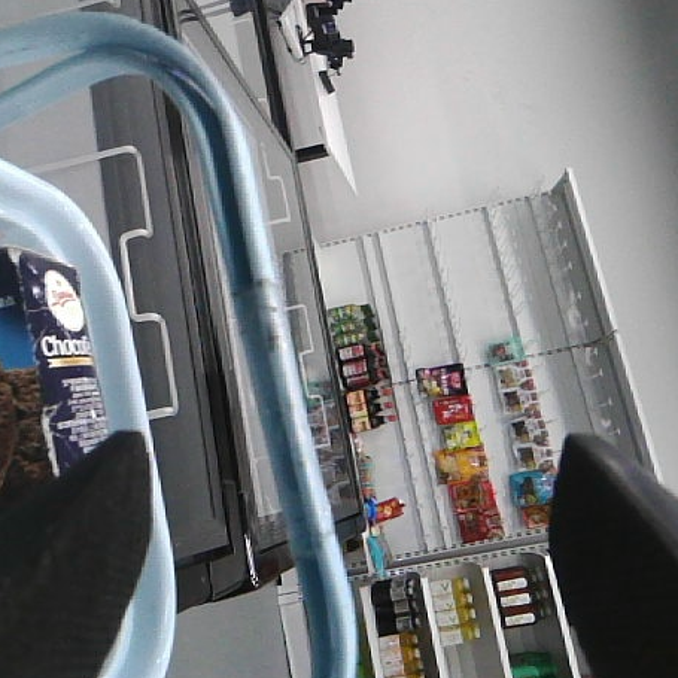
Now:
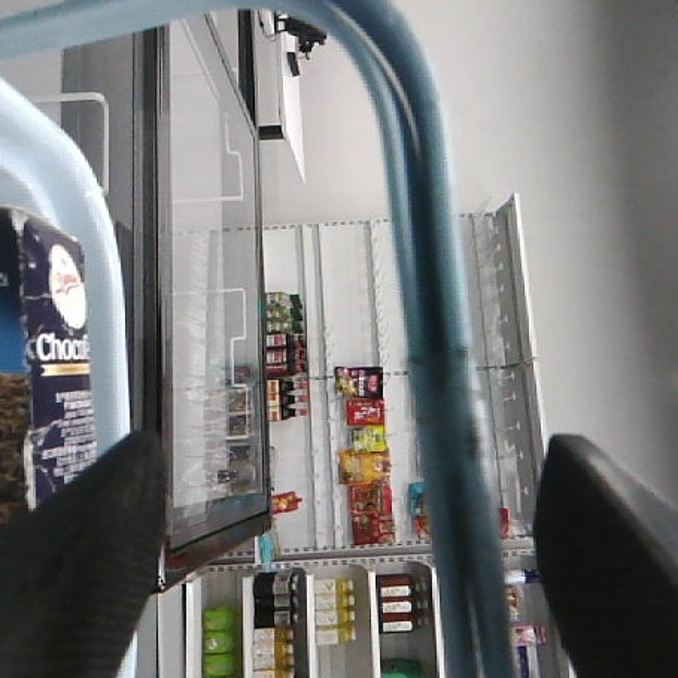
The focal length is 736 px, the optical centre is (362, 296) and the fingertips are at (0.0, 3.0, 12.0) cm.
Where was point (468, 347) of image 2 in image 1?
[266, 280]
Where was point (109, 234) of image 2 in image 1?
[106, 259]
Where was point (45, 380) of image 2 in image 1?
[52, 370]
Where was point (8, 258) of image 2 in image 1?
[11, 284]
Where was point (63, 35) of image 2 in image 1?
[26, 105]
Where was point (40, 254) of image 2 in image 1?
[36, 278]
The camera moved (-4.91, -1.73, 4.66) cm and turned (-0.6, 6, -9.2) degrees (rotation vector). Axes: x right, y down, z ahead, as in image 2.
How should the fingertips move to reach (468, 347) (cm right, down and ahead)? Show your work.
Match in image 1: (266, 280)
Lens distortion: small
Without the rotation = (266, 280) rotated by (0.6, -6, 9.2) degrees = (191, 250)
Shift in x = 191 - 468 = -277 px
Pixels from centre = 191 - 362 = -171 px
Depth = (focal length * move right - pixels from centre * move ahead) / shift = (736 * (-4.91) - (-171) * 4.66) / (-277) = (-3613.76 - (-796.86)) / (-277) = -2816.9 / (-277) = 10.2 cm
Right of the camera = (x - centre x) * depth / focal length = (468 - 362) * 10.2 / 736 = 1.5 cm
Down from the camera = (y - centre y) * depth / focal length = (347 - 296) * 10.2 / 736 = 0.7 cm
From the fingertips = (right, down, depth) - fingertips = (1.5, 0.7, 10.2) - (0.0, 3.0, 12.0) = (1.5, -2.3, -1.8) cm
Between the fingers? no
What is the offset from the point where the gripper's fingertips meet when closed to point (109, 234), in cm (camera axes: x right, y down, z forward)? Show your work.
Match in image 1: (106, 259)
Lens distortion: small
Without the rotation = (106, 259) rotated by (0.6, -6, 9.2) degrees = (27, 201)
Shift in x = 27 - 109 = -82 px
Pixels from centre = 27 - 362 = -335 px
Depth = (focal length * move right - pixels from centre * move ahead) / shift = (736 * (-4.91) - (-335) * 4.66) / (-82) = (-3613.76 - (-1561.1)) / (-82) = -2052.66 / (-82) = 25.0 cm
Right of the camera = (x - centre x) * depth / focal length = (109 - 362) * 25.0 / 736 = -8.6 cm
Down from the camera = (y - centre y) * depth / focal length = (234 - 296) * 25.0 / 736 = -2.1 cm
From the fingertips = (right, down, depth) - fingertips = (-8.6, -2.1, 25.0) - (0.0, 3.0, 12.0) = (-8.6, -5.1, 13.0) cm
Between the fingers? no
